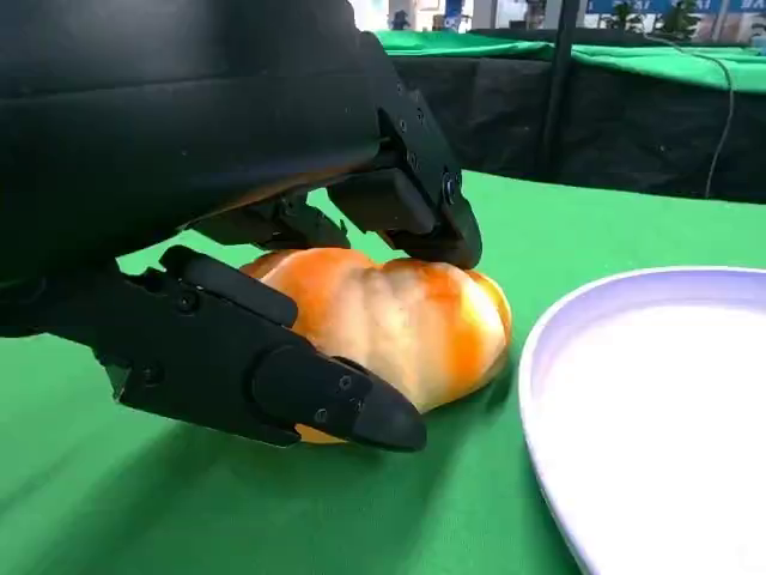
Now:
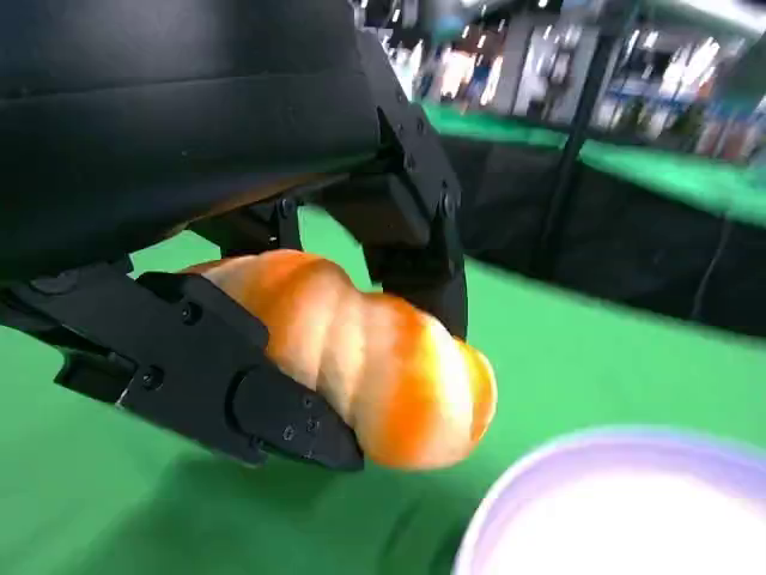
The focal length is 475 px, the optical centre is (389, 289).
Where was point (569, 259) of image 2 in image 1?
[572, 166]
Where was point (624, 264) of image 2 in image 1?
[629, 162]
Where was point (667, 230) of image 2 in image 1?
[671, 119]
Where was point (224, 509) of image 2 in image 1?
hidden
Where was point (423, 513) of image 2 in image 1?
hidden
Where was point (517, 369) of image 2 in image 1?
[533, 255]
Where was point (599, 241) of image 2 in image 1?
[601, 142]
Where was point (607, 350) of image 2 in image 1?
[622, 229]
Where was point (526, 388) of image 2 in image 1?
[544, 270]
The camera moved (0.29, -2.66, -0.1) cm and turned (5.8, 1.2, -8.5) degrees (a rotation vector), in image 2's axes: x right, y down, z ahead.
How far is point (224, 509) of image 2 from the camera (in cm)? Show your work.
Same point in image 1: hidden, so can't triangulate
Estimated depth ~ 15.6 cm
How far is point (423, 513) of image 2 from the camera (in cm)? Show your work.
Same point in image 1: hidden, so can't triangulate
Estimated depth ~ 16.6 cm
